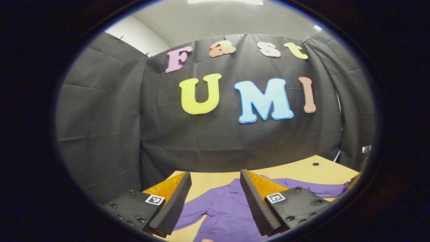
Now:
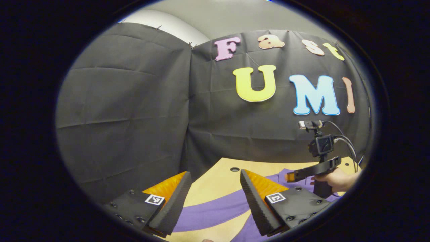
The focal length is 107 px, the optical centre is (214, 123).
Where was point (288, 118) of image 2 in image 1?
[234, 127]
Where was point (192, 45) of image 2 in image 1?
[149, 55]
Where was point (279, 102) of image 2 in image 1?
[225, 112]
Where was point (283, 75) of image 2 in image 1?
[229, 83]
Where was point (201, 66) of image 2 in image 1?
[152, 79]
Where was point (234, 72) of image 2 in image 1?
[180, 84]
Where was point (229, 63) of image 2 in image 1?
[177, 74]
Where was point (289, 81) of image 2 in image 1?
[234, 89]
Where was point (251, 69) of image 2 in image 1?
[196, 80]
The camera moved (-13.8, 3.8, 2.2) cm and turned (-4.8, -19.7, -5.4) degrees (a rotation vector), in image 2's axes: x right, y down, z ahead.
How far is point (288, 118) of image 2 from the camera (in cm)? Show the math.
Same point in image 1: (234, 127)
Lens distortion: too large to triangulate
Depth by eye ≈ 60.4 cm
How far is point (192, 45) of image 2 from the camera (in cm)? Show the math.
Same point in image 1: (149, 55)
Lens distortion: too large to triangulate
Depth by eye ≈ 127.7 cm
